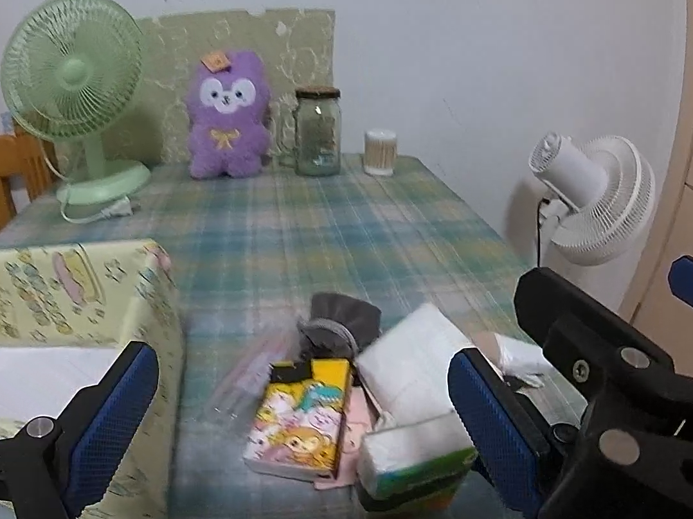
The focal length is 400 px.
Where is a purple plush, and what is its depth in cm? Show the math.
Position in the image: (226, 103)
Edges: (189, 116), (265, 113)
Apparent span = √((265 - 189)² + (116 - 113)²) = 76 px
Actual span ≈ 12.6 cm
Distance from the camera = focal length × actual span / apparent span = 400 × 12.6 / 76 = 66.3 cm
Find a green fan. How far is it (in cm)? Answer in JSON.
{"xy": [72, 60], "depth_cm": 42.6}
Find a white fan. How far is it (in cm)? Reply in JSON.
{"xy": [602, 181], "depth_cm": 60.9}
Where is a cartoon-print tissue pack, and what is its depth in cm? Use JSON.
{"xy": [297, 422], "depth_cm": 20.4}
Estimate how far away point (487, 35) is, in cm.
66.1
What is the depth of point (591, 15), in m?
0.634
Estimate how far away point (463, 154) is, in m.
0.778
